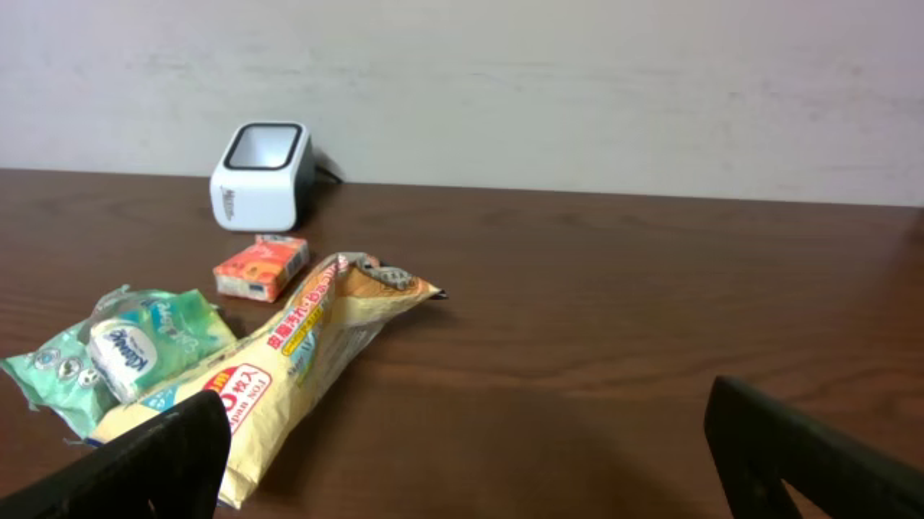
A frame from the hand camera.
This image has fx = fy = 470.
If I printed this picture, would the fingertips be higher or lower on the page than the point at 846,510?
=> Higher.
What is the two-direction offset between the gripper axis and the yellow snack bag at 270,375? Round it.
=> Left 9 centimeters and down 8 centimeters.
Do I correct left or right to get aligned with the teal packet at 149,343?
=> Left.
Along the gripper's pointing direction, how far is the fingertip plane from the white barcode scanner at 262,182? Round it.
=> 39 centimeters.
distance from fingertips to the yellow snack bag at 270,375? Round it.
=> 17 centimeters.
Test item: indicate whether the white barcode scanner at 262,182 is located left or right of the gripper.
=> Left.
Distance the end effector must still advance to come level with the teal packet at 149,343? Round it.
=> 16 centimeters.
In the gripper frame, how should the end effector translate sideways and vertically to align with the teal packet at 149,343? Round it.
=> Left 19 centimeters and down 9 centimeters.
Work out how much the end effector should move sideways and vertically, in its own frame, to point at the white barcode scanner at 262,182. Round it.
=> Left 20 centimeters and down 5 centimeters.
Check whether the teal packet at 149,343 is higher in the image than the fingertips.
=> Yes.
